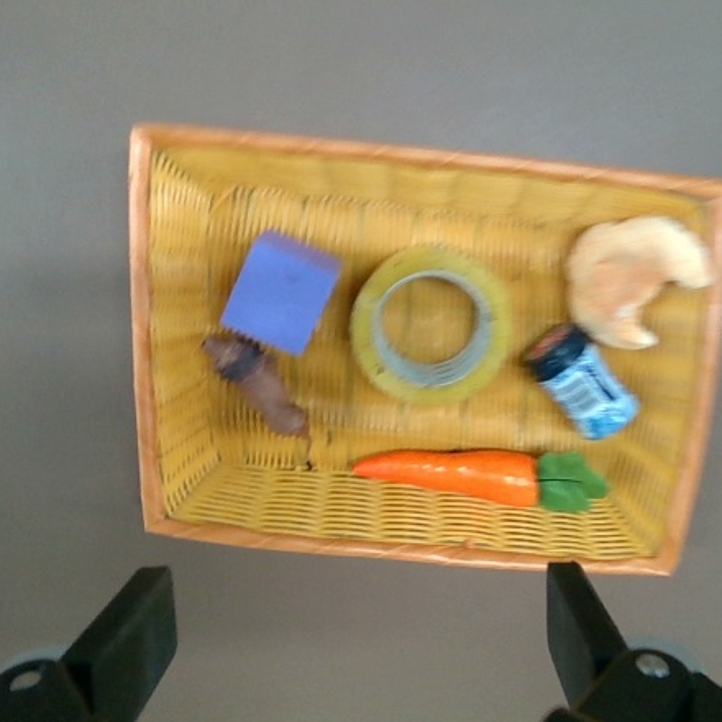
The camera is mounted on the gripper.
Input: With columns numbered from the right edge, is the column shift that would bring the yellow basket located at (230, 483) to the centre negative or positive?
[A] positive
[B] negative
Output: B
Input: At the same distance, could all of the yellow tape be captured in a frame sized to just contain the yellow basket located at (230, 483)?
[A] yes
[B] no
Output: A
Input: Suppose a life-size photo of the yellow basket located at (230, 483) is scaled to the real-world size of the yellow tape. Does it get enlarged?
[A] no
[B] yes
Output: A
